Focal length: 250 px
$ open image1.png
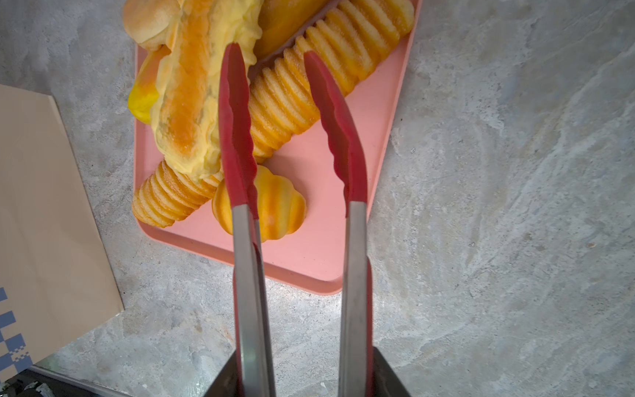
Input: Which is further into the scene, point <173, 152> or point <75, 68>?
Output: point <75, 68>
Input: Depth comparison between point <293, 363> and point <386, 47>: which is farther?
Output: point <293, 363>
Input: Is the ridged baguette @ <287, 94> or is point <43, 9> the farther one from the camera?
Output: point <43, 9>
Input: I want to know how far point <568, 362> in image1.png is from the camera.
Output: 22.1cm
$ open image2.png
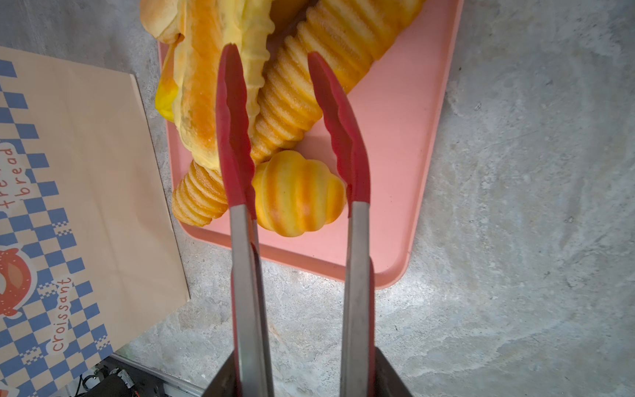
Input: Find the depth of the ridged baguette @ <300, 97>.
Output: 19.8cm
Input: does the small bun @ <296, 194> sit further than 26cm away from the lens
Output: no
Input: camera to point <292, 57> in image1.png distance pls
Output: 21.1cm
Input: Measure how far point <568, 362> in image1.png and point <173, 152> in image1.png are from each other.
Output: 38.5cm
